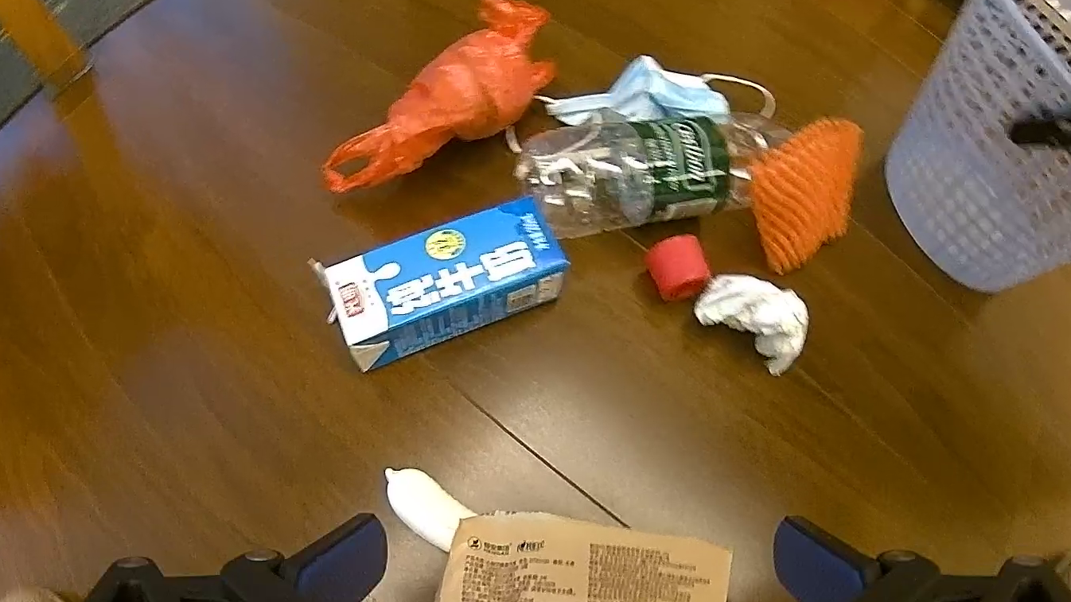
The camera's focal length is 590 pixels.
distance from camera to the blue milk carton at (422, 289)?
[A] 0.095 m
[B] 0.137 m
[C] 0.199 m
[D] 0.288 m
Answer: [D] 0.288 m
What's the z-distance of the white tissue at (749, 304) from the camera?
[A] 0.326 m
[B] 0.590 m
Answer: [A] 0.326 m
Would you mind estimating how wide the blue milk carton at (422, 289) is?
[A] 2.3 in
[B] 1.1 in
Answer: [A] 2.3 in
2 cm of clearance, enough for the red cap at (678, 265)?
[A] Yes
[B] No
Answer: [B] No
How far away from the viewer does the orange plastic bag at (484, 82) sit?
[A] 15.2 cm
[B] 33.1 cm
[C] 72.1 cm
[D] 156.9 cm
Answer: [B] 33.1 cm
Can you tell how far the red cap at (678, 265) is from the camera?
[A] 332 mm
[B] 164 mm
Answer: [A] 332 mm
